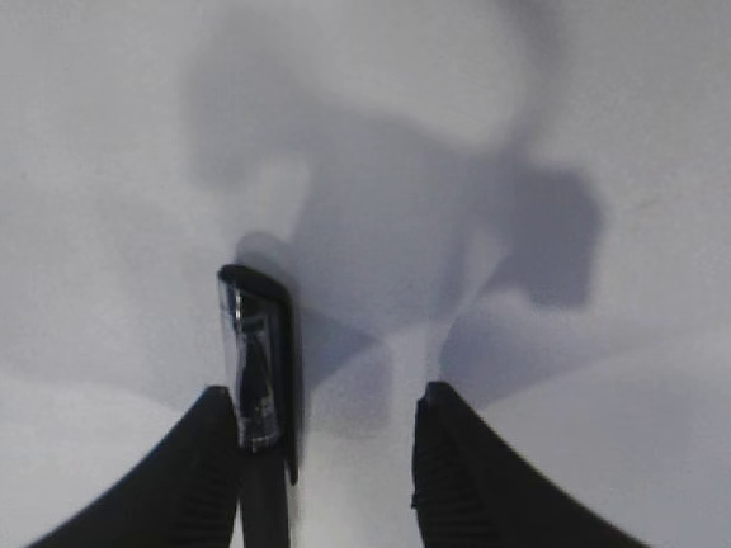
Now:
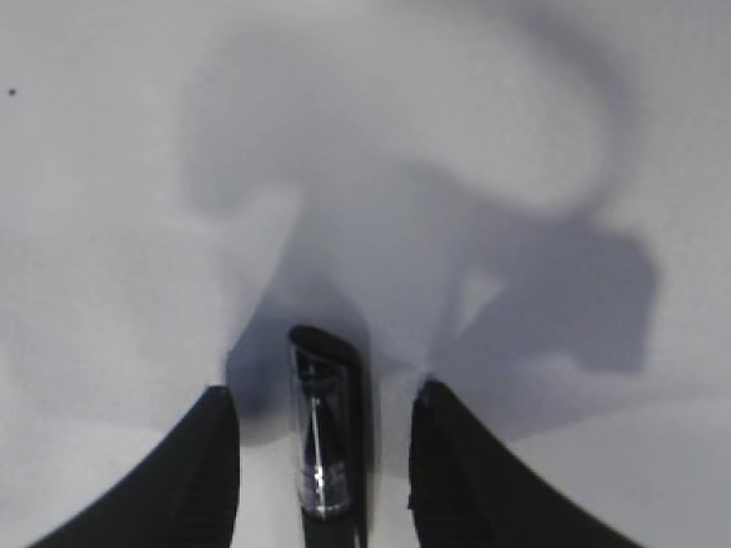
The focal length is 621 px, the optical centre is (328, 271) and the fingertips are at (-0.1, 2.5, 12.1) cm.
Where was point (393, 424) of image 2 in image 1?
[324, 358]
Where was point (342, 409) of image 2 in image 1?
[271, 343]
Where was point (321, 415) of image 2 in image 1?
[253, 351]
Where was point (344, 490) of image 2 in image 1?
[274, 422]
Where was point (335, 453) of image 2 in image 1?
[265, 386]
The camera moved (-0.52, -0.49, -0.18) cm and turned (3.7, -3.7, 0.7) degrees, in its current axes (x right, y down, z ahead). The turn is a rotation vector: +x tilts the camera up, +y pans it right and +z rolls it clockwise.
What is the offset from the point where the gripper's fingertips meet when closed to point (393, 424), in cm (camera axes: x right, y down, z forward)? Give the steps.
Same point in image 1: (324, 358)
Lens distortion: small
Without the rotation = (324, 358) rotated by (-3.7, 3.7, -0.7) degrees = (366, 399)
Disparity in x = 366 - 393 = -27 px
Pixels from centre = 366 - 328 = 38 px
Depth = (focal length * move right - pixels from centre * move ahead) / disparity = (621 * (-0.52) - 38 * (-0.18)) / (-27) = (-322.92 - (-6.84)) / (-27) = -316.08 / (-27) = 11.7 cm
Right of the camera = (x - centre x) * depth / focal length = (393 - 328) * 11.7 / 621 = 1.2 cm
Down from the camera = (y - centre y) * depth / focal length = (424 - 271) * 11.7 / 621 = 2.9 cm
Offset = (right, down, depth) - fingertips = (1.2, 2.9, 11.7) - (-0.1, 2.5, 12.1) = (1.3, 0.4, -0.4) cm
Between the fingers? yes
